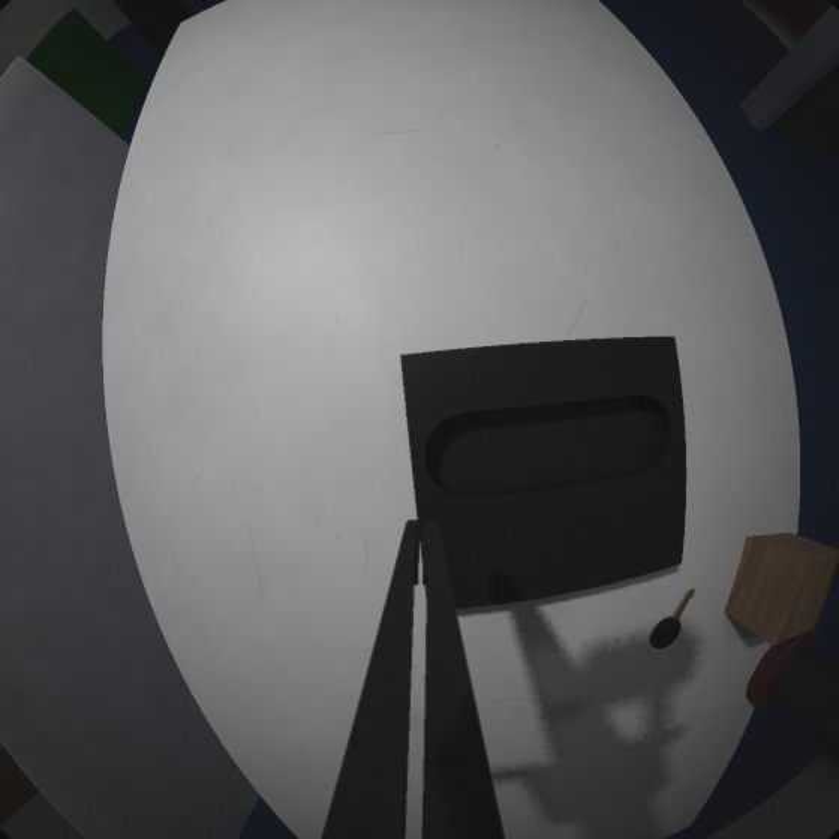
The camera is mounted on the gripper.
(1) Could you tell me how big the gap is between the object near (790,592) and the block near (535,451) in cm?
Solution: 8 cm
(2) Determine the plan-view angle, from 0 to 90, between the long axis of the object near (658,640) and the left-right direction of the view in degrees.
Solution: 82°
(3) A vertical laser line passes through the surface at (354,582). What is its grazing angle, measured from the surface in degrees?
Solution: 90°
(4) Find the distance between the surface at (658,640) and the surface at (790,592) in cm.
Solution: 9 cm
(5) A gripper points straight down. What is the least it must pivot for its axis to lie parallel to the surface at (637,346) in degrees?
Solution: 90°
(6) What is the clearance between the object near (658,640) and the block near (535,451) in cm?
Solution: 4 cm
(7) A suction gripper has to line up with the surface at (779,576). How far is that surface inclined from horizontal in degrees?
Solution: 90°
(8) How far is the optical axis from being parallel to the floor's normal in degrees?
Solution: 3°
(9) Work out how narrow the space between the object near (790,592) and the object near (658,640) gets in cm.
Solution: 4 cm
